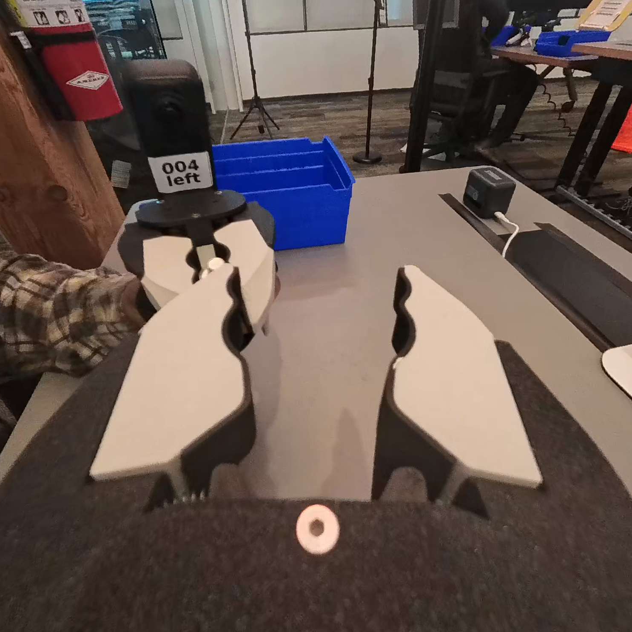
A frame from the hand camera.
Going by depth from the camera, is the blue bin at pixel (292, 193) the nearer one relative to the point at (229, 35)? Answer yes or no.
Yes.

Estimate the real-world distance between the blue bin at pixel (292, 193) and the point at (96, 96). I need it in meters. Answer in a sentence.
The segment joining the blue bin at pixel (292, 193) and the point at (96, 96) has a length of 0.456 m.

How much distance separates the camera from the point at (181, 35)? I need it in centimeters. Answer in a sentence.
In this image, the depth of the point at (181, 35) is roughly 371.2 cm.

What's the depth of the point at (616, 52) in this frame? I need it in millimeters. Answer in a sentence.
The camera is separated from the point at (616, 52) by 1407 mm.

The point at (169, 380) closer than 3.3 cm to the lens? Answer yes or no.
No.

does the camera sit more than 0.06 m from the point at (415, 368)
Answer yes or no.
Yes.

